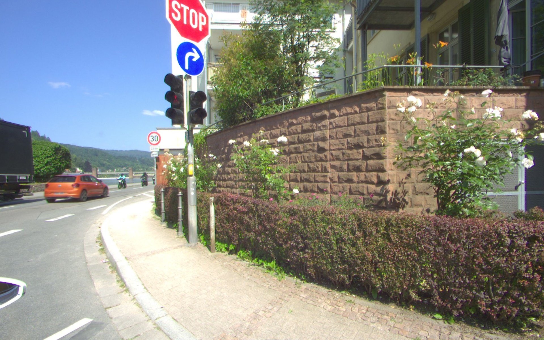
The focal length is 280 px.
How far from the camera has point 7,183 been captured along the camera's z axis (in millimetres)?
13965

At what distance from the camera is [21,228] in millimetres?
7566

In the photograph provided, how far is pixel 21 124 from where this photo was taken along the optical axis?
14.4 meters

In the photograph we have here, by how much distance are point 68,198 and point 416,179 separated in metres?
15.6

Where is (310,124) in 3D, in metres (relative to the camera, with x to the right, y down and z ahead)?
(0.72, -0.90, 5.14)

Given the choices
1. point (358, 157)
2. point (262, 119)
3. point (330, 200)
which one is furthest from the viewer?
point (262, 119)

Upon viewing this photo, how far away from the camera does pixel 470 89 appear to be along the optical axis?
4.21 meters

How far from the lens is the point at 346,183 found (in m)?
4.63

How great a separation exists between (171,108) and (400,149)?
3.76 meters

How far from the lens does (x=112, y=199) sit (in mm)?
16009

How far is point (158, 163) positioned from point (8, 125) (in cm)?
835

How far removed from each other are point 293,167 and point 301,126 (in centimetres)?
82

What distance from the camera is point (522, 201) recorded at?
434 centimetres

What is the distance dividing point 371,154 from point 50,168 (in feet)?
96.4

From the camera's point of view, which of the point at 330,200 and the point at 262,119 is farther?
the point at 262,119

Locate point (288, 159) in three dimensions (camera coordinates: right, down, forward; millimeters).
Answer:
(328, -313, 5654)

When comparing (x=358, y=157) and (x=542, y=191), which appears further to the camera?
(x=542, y=191)

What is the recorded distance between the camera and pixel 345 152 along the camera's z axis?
4632 mm

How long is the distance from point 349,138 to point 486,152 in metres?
2.05

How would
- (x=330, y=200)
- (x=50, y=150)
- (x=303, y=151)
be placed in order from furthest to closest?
1. (x=50, y=150)
2. (x=303, y=151)
3. (x=330, y=200)

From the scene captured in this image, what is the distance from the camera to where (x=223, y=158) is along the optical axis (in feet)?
25.9

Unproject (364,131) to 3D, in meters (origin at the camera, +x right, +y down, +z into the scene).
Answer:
(1.45, -0.66, 4.39)

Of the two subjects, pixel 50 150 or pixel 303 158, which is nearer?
pixel 303 158
